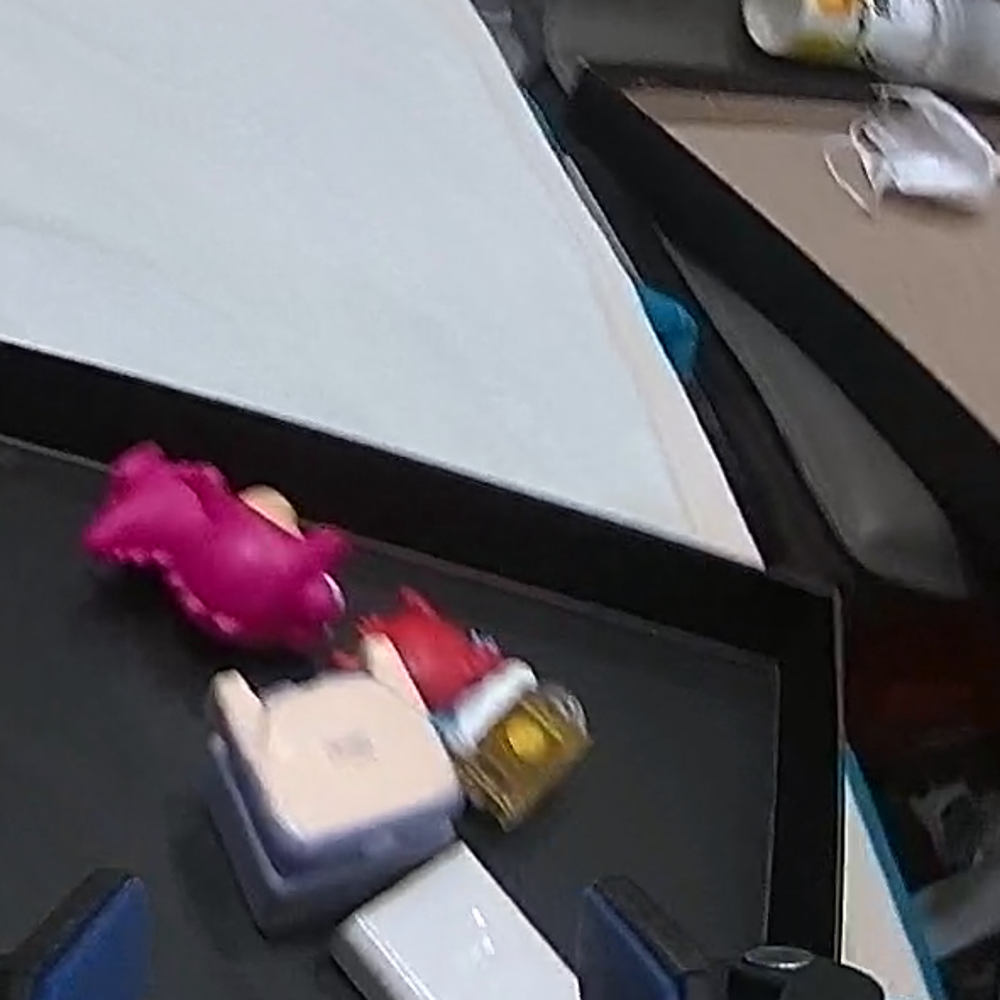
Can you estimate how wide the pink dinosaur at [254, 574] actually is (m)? Around 0.037 m.
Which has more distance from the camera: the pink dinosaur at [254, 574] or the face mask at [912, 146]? The face mask.
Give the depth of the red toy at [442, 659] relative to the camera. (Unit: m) Around 0.308 m.
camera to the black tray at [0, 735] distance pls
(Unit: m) Around 0.300 m.
